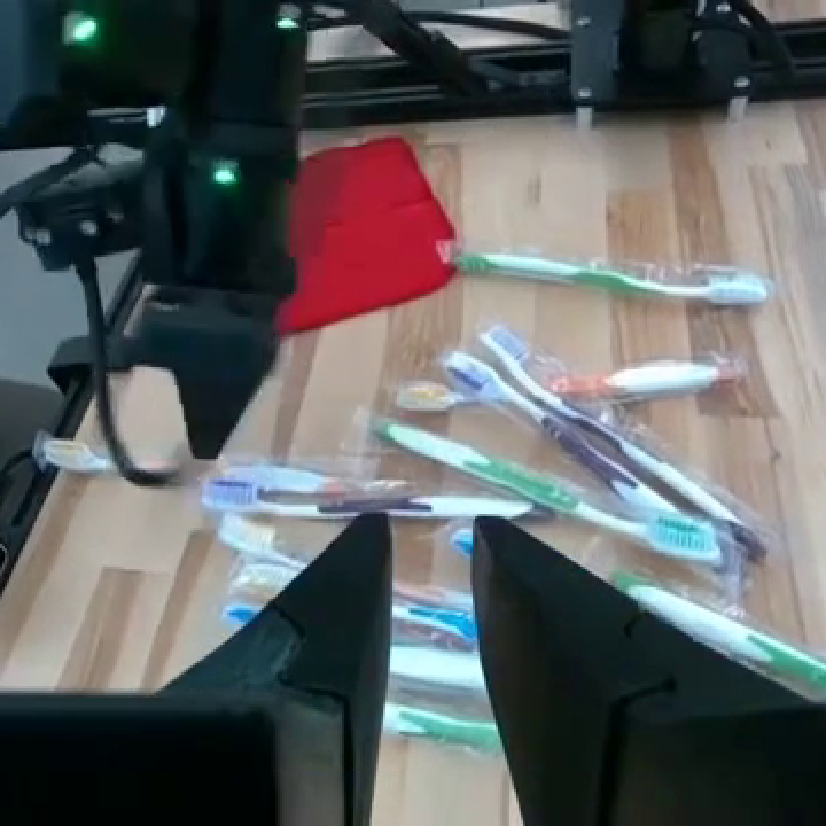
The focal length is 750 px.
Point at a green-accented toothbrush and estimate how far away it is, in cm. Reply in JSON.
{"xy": [675, 535], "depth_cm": 33.6}
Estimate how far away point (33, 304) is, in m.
1.875
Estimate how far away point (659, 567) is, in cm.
34.5
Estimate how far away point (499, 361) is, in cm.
43.9
